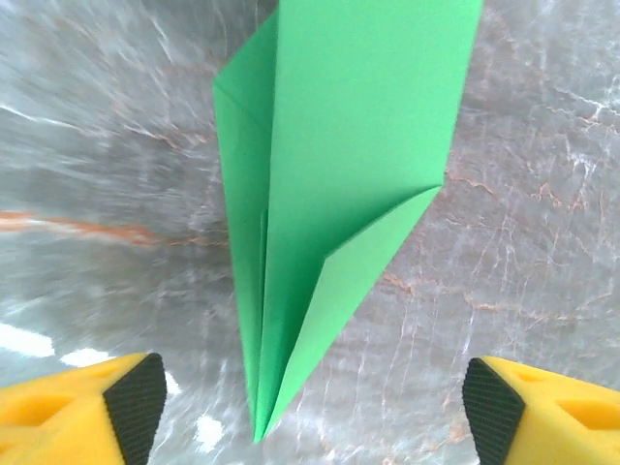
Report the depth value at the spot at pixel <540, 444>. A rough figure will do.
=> approximately 6cm
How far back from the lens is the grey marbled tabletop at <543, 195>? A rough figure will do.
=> approximately 20cm
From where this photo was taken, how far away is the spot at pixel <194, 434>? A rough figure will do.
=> approximately 14cm
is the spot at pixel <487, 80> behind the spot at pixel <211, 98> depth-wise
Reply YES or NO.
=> YES
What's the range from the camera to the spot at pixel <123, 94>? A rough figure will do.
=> approximately 11cm
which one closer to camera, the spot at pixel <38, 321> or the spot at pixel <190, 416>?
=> the spot at pixel <38, 321>
